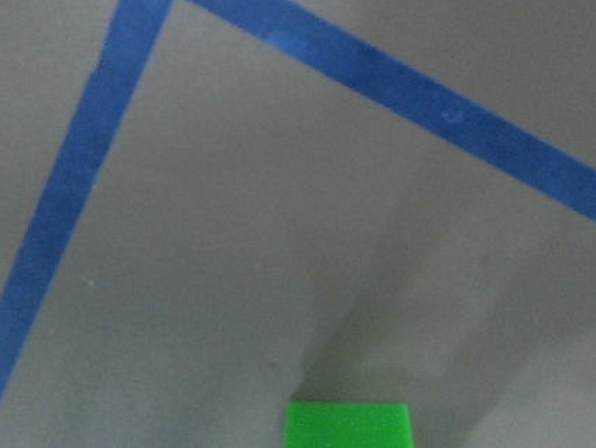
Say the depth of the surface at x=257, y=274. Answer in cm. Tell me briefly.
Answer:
The camera is 16.3 cm from the surface at x=257, y=274.
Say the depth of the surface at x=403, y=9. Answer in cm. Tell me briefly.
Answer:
The camera is 13.3 cm from the surface at x=403, y=9.
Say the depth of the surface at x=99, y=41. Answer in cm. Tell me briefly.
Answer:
The camera is 14.0 cm from the surface at x=99, y=41.
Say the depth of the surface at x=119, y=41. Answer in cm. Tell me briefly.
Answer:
The camera is 14.0 cm from the surface at x=119, y=41.
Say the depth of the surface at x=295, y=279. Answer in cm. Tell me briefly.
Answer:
The camera is 16.3 cm from the surface at x=295, y=279.
